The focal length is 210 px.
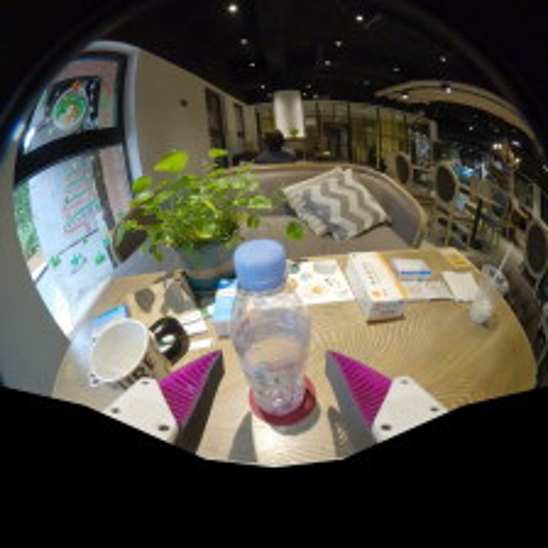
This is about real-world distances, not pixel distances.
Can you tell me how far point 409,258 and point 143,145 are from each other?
1936mm

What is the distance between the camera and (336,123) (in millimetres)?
4785

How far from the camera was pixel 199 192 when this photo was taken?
339 mm

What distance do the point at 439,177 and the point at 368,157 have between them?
13.692ft

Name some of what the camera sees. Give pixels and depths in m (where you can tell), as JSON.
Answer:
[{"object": "round red coaster", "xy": [285, 417], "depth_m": 0.225}, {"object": "white cup", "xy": [116, 351], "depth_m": 0.195}, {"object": "clear plastic water bottle", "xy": [270, 338]}, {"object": "wooden table", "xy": [417, 355], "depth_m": 0.270}, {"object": "leafy green plant", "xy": [209, 209], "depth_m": 0.340}]

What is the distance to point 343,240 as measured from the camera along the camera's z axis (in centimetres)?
107.9

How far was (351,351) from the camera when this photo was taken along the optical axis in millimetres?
303

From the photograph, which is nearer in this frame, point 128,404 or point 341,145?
point 128,404

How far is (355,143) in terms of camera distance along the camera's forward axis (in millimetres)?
4989

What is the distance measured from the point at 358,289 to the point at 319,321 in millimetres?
100

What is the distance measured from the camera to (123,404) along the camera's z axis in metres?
0.06

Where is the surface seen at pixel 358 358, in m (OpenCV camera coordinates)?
(0.127, 0.130, 0.290)

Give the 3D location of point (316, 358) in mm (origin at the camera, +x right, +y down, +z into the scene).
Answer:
(63, 129, 301)

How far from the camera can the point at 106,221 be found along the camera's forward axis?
1126 mm

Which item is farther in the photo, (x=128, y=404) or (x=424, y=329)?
(x=424, y=329)

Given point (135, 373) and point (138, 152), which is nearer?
point (135, 373)

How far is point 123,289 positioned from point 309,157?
5498mm

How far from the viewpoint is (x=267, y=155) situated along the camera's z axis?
1.75 m
